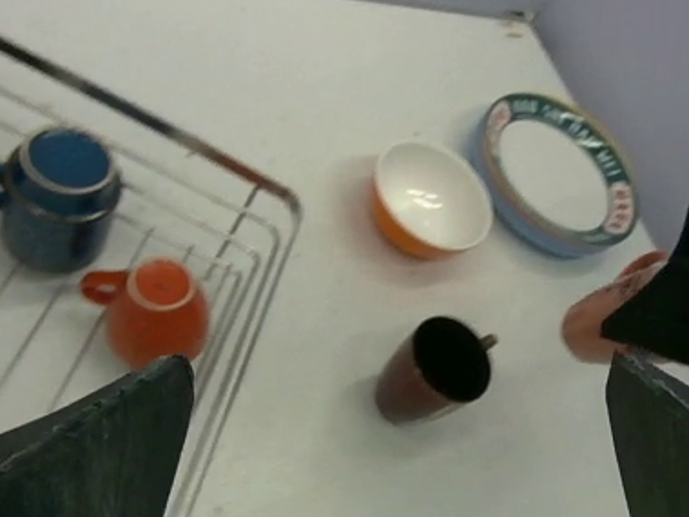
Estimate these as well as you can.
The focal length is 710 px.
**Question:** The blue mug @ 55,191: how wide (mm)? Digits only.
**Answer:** 78

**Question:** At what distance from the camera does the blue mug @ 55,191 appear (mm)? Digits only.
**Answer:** 392

